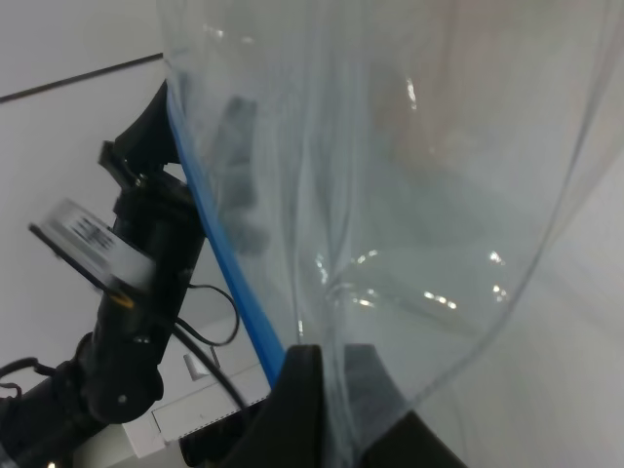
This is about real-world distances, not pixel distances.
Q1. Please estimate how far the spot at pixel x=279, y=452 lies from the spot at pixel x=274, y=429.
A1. 6 millimeters

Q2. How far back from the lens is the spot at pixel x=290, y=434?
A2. 84 millimeters

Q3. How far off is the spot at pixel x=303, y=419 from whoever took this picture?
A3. 88 millimeters

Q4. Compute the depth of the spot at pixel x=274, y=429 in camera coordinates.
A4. 85 millimeters

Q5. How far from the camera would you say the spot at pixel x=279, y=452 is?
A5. 80 millimeters

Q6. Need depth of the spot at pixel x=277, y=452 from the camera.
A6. 80 millimeters

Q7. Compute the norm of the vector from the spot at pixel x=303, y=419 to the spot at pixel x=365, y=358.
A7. 23 millimeters

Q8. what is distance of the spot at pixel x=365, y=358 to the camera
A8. 107 millimeters

